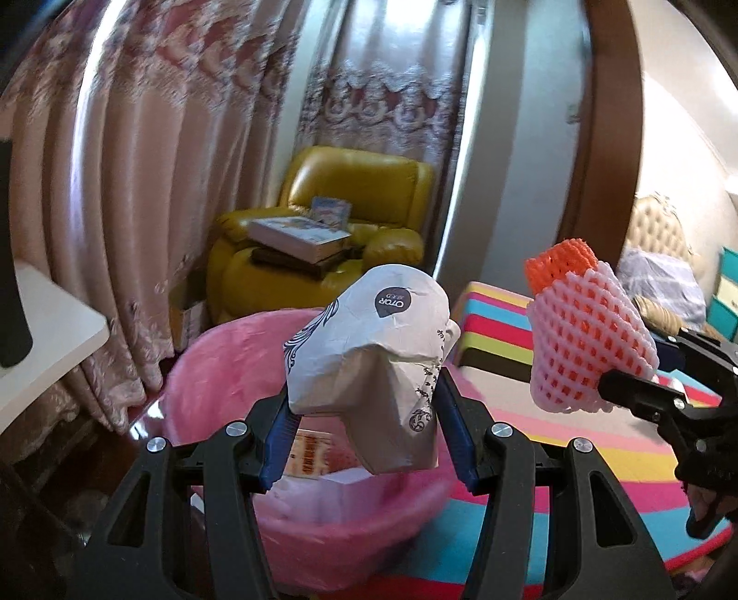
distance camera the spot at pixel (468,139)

~55.1 inches

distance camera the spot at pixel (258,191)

~53.6 inches

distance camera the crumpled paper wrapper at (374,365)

~3.6 inches

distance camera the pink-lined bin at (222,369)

~9.3 inches

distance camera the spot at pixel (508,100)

~46.5 inches

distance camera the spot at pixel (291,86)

~50.1 inches

